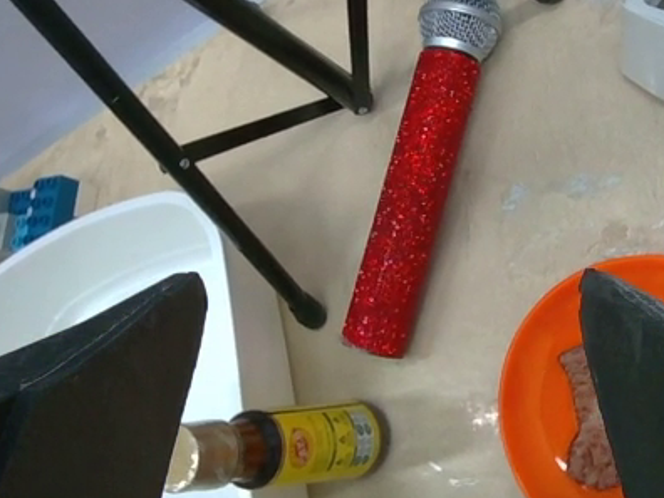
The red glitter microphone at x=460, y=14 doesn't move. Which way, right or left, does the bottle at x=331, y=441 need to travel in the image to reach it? right
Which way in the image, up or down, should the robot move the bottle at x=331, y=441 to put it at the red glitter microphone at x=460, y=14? up
